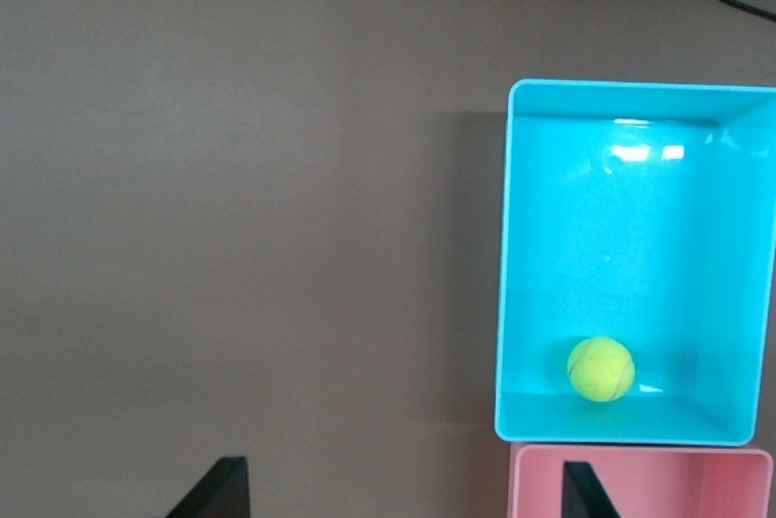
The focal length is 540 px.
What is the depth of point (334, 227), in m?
0.564
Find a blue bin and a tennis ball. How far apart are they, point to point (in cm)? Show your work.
Blue bin: pixel (642, 189), depth: about 55.8 cm
Tennis ball: pixel (599, 362), depth: about 53.5 cm
Offset in the image plane: about 18.4 cm
Depth offset = 55.8 - 53.5 = 2.3 cm
Distance = sqrt(offset in the image plane^2 + depth offset^2) = sqrt(18.4^2 + 2.3^2) = 18.5 cm
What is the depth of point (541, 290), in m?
0.571
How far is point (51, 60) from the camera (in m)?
0.542
